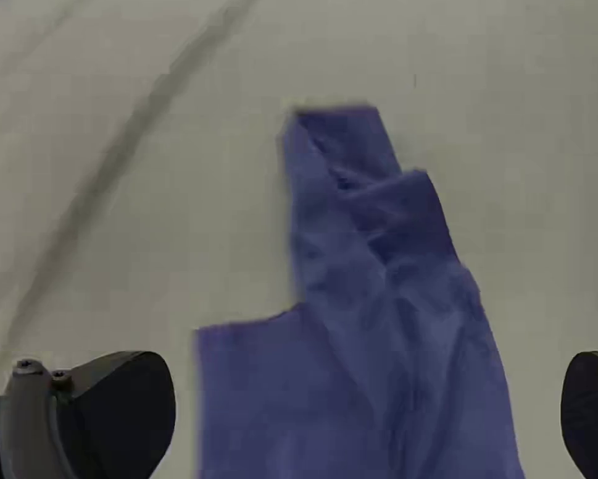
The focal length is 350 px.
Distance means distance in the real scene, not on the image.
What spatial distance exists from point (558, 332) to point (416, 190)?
123 millimetres

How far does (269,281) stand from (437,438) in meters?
0.118

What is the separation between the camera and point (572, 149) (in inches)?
8.52

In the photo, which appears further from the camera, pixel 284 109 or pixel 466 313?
pixel 284 109

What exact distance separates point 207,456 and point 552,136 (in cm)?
32.3

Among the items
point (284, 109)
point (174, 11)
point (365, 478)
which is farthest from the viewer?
point (174, 11)

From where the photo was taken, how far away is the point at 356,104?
0.250 meters

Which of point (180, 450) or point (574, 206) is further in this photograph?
point (574, 206)

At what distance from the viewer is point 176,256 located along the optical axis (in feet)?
0.671

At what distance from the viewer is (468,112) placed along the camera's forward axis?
9.48 inches

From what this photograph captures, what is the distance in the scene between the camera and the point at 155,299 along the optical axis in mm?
193

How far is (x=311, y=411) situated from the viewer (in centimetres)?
15.6

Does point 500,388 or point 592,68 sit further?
point 592,68

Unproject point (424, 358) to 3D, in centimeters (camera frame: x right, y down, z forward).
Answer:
(5.9, 6.0, 15.8)

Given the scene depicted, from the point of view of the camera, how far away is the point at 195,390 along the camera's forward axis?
0.168 metres

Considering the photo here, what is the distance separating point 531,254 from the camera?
0.184m

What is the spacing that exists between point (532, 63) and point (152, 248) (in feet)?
1.234

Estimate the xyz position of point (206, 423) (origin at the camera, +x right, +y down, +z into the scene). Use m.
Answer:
(-0.049, 0.092, 0.161)

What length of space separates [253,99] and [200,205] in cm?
10.0

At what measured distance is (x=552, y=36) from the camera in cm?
29.5

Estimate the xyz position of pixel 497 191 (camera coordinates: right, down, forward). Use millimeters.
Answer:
(131, -30, 206)

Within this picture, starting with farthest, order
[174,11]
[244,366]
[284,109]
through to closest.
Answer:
[174,11] → [284,109] → [244,366]

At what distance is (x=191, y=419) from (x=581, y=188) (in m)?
0.295
